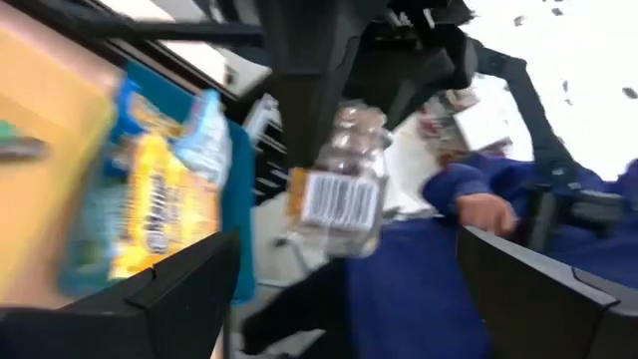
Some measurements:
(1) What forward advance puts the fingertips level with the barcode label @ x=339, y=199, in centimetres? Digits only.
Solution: 1.2
